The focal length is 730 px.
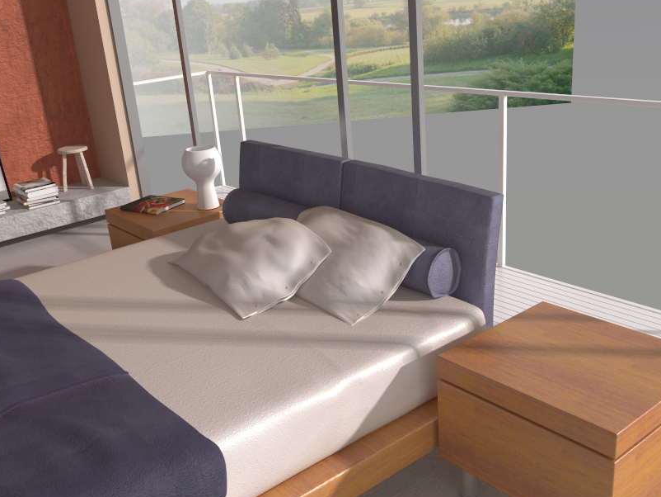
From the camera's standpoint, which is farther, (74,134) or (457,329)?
(74,134)

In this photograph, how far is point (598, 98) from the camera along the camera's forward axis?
3508 mm

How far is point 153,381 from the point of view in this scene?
2.31 metres

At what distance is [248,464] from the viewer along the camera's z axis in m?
2.05

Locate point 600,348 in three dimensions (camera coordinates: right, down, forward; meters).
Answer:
(0.85, 0.31, 2.29)

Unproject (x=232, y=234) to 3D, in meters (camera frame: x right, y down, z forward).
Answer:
(-0.41, -0.06, 3.09)

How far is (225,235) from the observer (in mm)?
3119

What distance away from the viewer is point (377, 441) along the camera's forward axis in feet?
7.72

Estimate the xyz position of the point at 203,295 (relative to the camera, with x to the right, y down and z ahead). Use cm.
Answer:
(-51, 19, 294)

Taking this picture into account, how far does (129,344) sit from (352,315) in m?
0.80

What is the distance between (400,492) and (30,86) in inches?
189

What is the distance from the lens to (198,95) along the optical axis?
22.5 meters

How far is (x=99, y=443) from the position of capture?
6.31 feet

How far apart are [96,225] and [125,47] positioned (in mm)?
1440

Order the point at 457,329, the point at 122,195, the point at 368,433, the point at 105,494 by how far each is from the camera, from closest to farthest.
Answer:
the point at 105,494 < the point at 368,433 < the point at 457,329 < the point at 122,195

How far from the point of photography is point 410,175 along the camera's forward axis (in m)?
2.97

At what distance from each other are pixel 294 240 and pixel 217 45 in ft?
66.7

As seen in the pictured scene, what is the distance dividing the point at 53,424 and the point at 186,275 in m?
1.20

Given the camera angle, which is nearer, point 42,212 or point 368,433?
point 368,433

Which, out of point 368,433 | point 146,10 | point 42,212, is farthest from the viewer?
point 146,10

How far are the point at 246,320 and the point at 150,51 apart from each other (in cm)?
2100

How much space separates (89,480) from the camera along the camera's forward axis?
5.92 feet

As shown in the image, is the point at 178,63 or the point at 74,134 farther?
the point at 178,63
